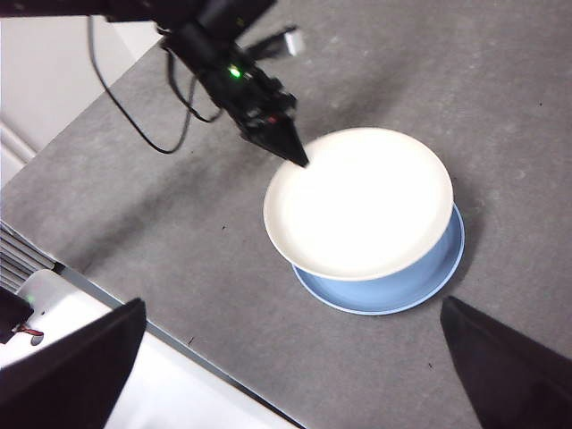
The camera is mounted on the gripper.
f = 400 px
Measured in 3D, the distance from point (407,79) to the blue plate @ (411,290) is 0.356 m.
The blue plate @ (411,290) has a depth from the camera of 0.436 m.
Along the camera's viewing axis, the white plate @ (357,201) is 0.441 m out.
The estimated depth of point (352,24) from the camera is 0.752 m.
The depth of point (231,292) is 0.500 m.
